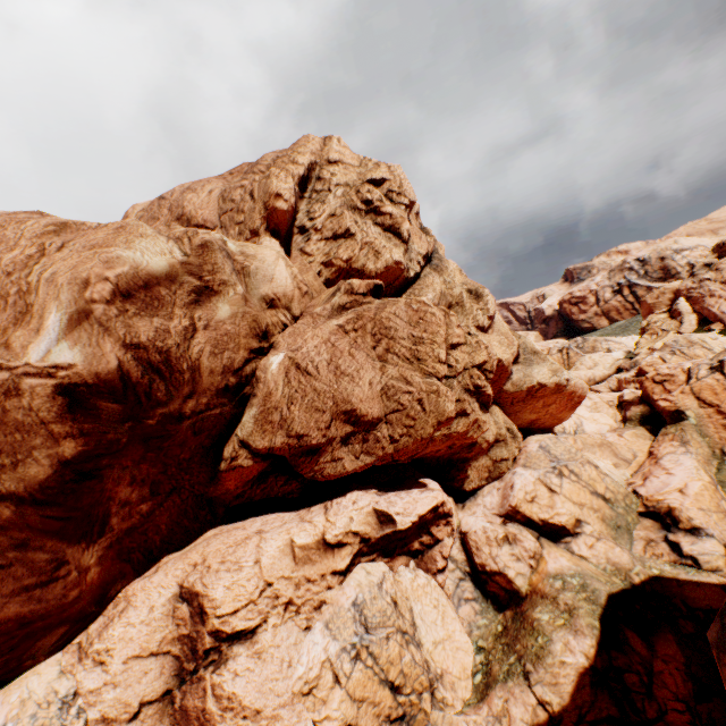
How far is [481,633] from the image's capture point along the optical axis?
731 inches

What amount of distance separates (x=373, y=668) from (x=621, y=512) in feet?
53.0

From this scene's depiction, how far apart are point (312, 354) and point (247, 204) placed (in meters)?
11.0

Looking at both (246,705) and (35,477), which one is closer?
(35,477)

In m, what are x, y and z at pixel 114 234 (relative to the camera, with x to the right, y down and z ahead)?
(-8.70, -4.50, 12.68)

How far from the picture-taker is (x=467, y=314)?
22516 mm

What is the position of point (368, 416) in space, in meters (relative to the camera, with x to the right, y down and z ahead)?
(0.24, 2.50, 16.83)

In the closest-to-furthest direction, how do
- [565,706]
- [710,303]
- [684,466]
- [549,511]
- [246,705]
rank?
[246,705]
[565,706]
[549,511]
[684,466]
[710,303]

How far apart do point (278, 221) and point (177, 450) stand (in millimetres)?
13646

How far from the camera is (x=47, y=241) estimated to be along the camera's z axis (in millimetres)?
11648

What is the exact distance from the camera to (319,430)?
16.3 meters

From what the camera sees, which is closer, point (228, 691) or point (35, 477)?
point (35, 477)

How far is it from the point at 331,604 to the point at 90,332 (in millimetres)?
13764

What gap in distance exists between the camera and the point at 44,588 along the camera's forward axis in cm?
1130

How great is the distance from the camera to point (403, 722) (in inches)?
579

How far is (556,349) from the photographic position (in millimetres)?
60562

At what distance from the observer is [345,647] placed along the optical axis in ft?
46.6

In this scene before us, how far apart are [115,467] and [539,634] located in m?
18.5

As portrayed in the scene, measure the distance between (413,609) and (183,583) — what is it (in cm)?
1053

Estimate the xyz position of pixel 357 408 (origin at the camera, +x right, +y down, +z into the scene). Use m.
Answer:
(-0.23, 2.11, 16.64)

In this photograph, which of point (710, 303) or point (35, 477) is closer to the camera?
point (35, 477)

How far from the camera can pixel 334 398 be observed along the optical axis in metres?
16.4

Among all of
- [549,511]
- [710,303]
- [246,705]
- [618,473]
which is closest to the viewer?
[246,705]
